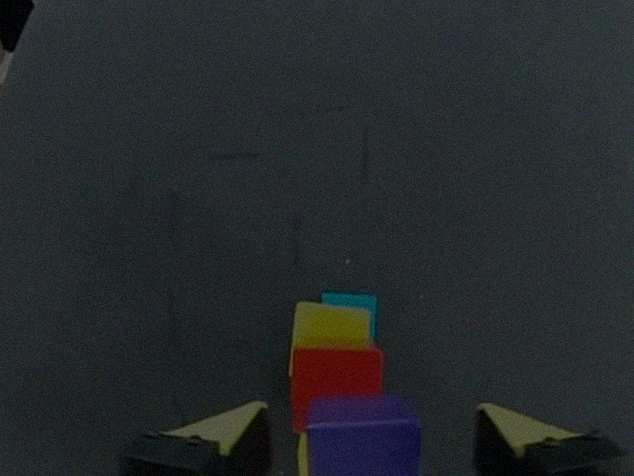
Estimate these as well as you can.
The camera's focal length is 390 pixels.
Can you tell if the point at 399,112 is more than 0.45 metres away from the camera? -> no
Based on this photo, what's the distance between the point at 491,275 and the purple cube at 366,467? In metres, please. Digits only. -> 0.194
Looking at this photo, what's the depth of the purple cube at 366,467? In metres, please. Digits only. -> 0.087
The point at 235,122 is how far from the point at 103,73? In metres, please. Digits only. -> 0.134
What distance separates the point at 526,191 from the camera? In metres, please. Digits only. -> 0.255
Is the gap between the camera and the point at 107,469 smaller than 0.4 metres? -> yes
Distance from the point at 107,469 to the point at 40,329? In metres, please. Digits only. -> 0.114
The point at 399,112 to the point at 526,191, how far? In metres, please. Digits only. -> 0.109
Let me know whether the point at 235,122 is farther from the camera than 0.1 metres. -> yes
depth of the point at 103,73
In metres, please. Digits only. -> 0.269
